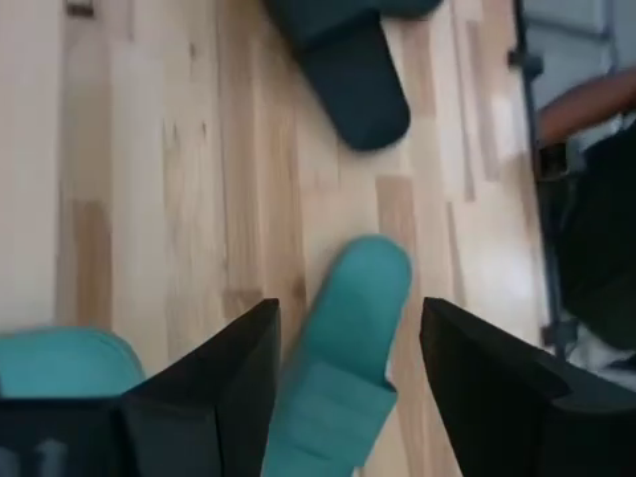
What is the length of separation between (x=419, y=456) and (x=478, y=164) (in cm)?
34.2

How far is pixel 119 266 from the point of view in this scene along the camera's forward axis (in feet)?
1.212

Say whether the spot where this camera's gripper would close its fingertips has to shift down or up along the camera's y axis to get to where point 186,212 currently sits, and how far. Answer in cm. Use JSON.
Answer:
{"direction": "up", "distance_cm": 4.4}

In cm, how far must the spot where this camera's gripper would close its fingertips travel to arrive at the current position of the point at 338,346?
30.2

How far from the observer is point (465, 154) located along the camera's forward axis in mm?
523

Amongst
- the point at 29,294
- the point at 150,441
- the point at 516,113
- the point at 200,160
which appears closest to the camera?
the point at 150,441

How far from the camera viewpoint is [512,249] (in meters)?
0.528

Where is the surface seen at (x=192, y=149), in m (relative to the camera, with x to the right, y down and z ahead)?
(-0.119, -0.085, 0.406)

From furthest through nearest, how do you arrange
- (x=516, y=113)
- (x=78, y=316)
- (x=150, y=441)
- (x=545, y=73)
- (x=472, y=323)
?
1. (x=545, y=73)
2. (x=516, y=113)
3. (x=78, y=316)
4. (x=472, y=323)
5. (x=150, y=441)

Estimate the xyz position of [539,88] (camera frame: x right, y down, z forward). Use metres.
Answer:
(0.314, -0.212, 0.607)

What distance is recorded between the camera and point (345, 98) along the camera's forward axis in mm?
437

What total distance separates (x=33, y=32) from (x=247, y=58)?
232 millimetres

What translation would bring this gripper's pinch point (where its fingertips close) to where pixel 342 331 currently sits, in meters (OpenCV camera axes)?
(0.014, 0.068, 0.296)

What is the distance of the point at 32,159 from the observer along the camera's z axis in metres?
0.226

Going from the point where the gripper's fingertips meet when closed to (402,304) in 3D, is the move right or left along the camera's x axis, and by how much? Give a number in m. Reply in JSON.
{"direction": "right", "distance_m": 0.075}

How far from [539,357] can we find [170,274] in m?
0.355

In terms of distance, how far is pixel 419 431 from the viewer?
450mm

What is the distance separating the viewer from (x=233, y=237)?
1.340 feet

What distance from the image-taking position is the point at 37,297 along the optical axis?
218 millimetres

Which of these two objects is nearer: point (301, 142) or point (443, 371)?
point (443, 371)

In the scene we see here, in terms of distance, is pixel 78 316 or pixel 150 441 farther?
pixel 78 316

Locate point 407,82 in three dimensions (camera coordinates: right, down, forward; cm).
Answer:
(10.5, -18.3, 50.7)

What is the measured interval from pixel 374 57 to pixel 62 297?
35.9 cm

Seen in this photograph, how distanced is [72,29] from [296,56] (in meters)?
0.204

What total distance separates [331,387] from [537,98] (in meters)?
0.490

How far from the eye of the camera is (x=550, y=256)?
21.69 inches

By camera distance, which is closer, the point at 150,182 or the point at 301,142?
the point at 150,182
